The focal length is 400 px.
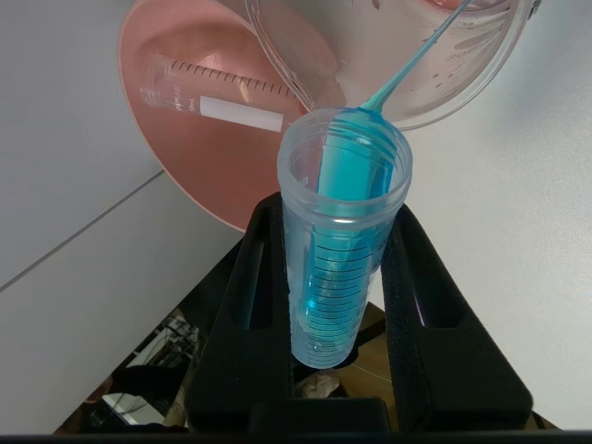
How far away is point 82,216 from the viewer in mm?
375

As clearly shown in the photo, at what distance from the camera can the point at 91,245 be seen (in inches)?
16.13

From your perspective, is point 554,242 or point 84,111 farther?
point 84,111

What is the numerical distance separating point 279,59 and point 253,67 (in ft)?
0.393

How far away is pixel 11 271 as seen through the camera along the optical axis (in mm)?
337

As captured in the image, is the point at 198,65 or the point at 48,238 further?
the point at 48,238

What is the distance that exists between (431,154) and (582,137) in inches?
3.05

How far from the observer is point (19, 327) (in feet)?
1.258

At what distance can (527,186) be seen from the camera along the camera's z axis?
223 mm

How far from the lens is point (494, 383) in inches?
2.62

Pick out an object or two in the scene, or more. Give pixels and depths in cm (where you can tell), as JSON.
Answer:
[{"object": "container", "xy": [463, 81], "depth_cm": 10.7}, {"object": "clear graduated tube", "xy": [216, 99]}, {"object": "thin blue stream", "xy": [411, 64]}, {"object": "pink bowl", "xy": [198, 161], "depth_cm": 28.8}]

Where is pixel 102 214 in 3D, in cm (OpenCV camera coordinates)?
(-19.5, -0.7, 40.0)

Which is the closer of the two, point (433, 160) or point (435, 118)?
point (435, 118)

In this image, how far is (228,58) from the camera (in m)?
0.243

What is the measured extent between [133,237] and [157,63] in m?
0.285

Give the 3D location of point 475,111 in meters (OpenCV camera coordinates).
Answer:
(0.097, -0.060, 0.214)

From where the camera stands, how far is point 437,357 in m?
0.071

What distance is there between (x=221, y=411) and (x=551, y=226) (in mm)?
232
